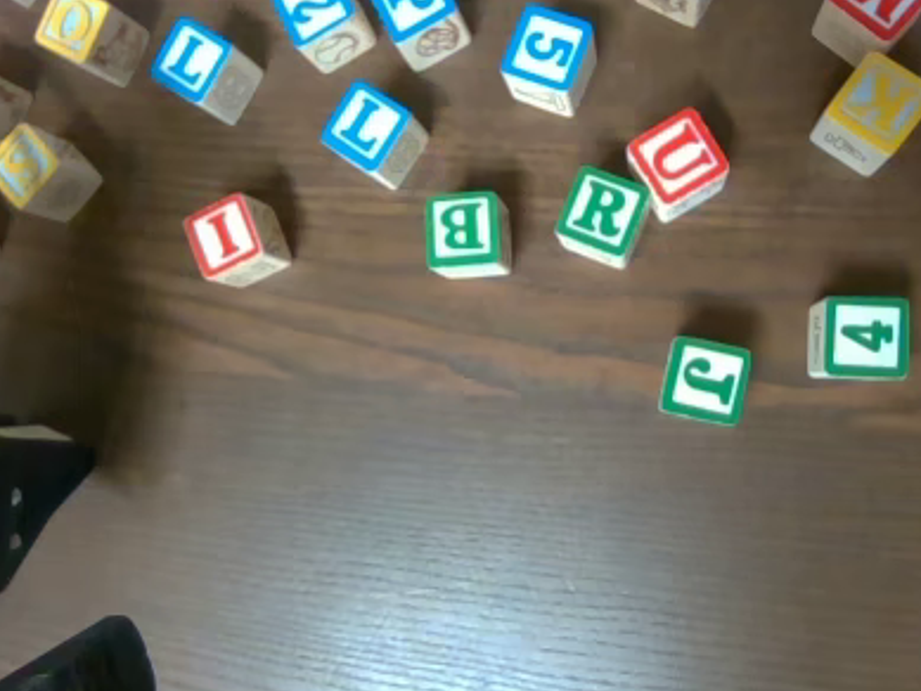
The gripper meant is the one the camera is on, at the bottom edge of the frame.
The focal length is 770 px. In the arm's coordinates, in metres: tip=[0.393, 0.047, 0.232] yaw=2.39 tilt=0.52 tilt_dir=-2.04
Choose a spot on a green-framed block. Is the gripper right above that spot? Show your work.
Green-framed block: at (706, 379)
Where the gripper would land: (604, 494)
Gap right in the picture ≈ 0.041 m
Gap up in the picture ≈ 0.047 m
Picture right, in the arm's axes = (cos(yaw), sin(yaw)) = (cos(2.39), sin(2.39)) = (-0.731, 0.683)
Picture up, in the arm's axes = (-sin(yaw), cos(yaw)) = (-0.683, -0.731)
Move = gap right × picture right + gap up × picture up = 0.041 × (-0.731, 0.683) + 0.047 × (-0.683, -0.731) = (-0.062, -0.006) m
New position = tip + move = (0.393, 0.047) + (-0.062, -0.006) = (0.331, 0.041) m
Distance to move = √((-0.062)² + (-0.006)²) = 0.062 m
Lined up (within 0.02 m)? 0.062 ≥ 0.02, so no
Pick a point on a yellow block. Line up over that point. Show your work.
Yellow block: at (886, 98)
Where the gripper would land: (604, 494)
Gap right in the picture ≈ 0.108 m
Gap up in the picture ≈ 0.152 m
Picture right, in the arm's axes = (cos(yaw), sin(yaw)) = (cos(2.39), sin(2.39)) = (-0.731, 0.683)
Picture up, in the arm's axes = (-sin(yaw), cos(yaw)) = (-0.683, -0.731)
Move = gap right × picture right + gap up × picture up = 0.108 × (-0.731, 0.683) + 0.152 × (-0.683, -0.731) = (-0.183, -0.037) m
New position = tip + move = (0.393, 0.047) + (-0.183, -0.037) = (0.210, 0.010) m
Distance to move = √((-0.183)² + (-0.037)²) = 0.187 m
Lined up before moving (within 0.02 m)? 0.187 ≥ 0.02, so no
